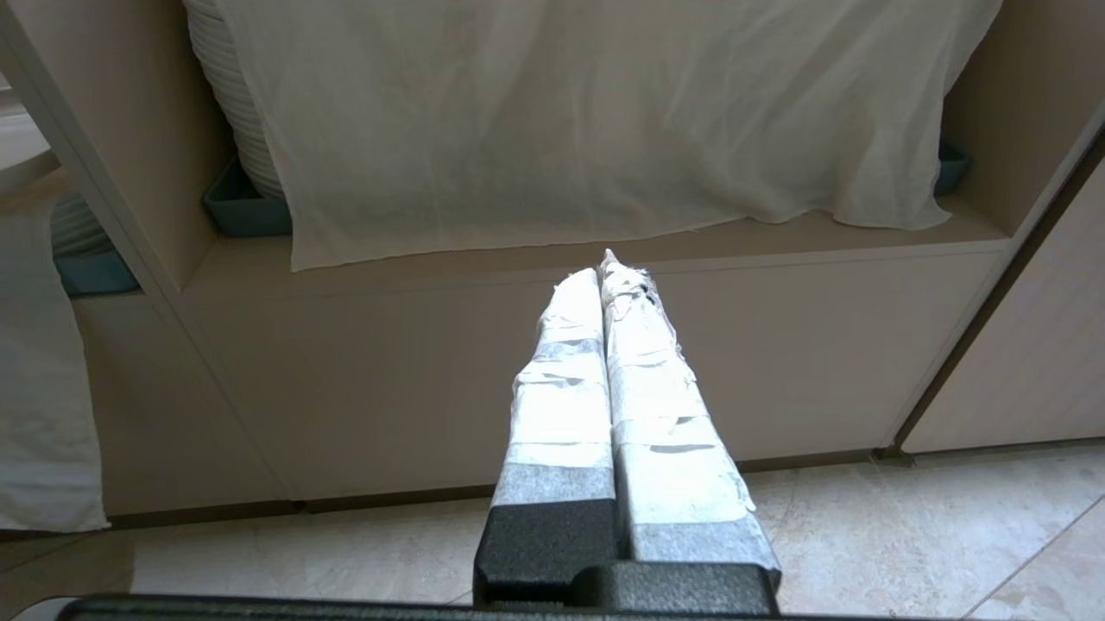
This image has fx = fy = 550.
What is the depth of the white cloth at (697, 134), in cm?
52.8
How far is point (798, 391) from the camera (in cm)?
68.5
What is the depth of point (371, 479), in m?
0.736
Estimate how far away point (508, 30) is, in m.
0.477
